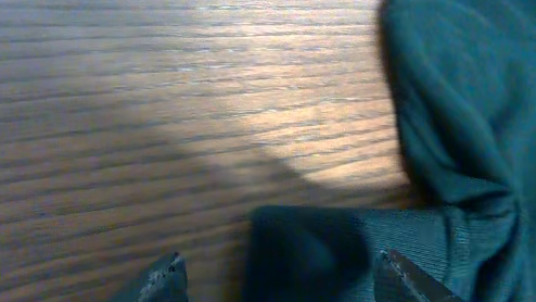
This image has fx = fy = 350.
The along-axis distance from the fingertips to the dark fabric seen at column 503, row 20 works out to 12.8 cm.
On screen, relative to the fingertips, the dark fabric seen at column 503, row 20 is higher.
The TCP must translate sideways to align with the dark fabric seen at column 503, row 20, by 12.0 cm to the right.
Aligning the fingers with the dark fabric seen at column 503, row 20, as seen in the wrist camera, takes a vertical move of 4.9 cm up.
